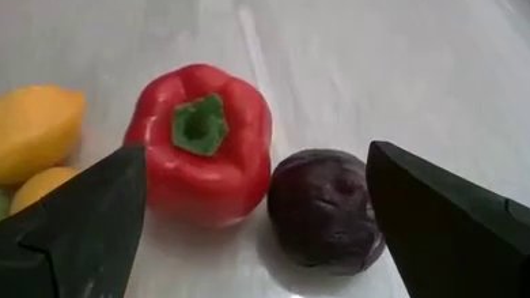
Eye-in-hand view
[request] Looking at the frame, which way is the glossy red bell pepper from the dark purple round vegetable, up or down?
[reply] Up
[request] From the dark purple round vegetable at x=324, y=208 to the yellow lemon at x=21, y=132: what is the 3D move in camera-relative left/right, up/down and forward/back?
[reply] Left: 15.4 cm, up: 3.3 cm, forward: 2.7 cm
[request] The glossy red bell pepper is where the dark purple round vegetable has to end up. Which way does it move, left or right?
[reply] Left
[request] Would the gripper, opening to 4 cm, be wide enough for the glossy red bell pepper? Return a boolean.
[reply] False
